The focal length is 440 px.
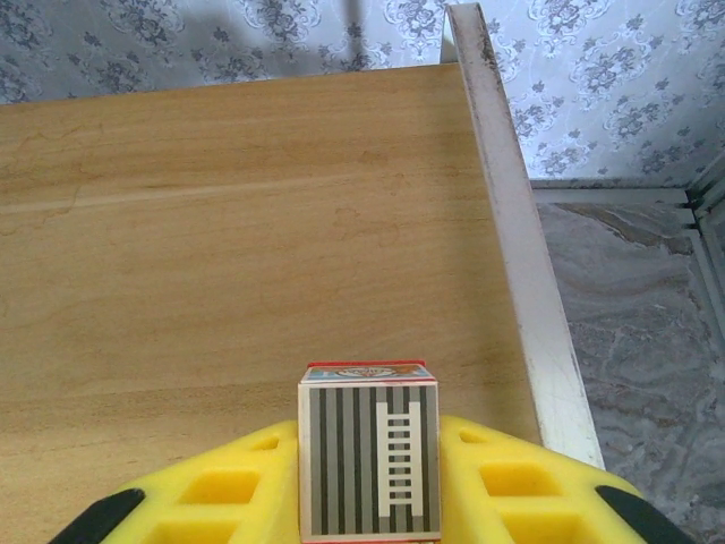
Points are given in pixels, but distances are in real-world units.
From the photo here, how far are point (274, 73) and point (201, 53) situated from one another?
6.7cm

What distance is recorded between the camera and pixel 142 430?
0.406 ft

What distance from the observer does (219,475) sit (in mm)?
71

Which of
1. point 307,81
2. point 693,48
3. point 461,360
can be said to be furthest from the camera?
point 693,48

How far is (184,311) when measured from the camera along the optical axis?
13.9 cm

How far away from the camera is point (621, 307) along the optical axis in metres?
0.48

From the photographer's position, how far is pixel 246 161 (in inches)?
6.38

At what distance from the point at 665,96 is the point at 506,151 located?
42.0cm

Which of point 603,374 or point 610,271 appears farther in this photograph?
point 610,271

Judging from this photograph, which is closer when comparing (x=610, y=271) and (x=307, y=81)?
(x=307, y=81)

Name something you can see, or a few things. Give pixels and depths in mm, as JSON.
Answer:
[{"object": "small boxy toy", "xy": [368, 470], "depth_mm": 78}, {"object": "top board", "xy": [227, 227], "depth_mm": 151}]

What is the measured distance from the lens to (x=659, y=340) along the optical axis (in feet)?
1.51

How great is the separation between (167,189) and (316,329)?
0.08 metres

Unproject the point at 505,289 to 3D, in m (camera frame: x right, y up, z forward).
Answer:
(0.044, -0.005, 0.136)

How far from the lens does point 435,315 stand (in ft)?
0.44

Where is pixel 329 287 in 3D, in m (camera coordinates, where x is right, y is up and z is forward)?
(-0.011, -0.005, 0.139)

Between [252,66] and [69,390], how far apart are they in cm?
36.0

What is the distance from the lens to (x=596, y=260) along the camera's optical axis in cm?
50.1
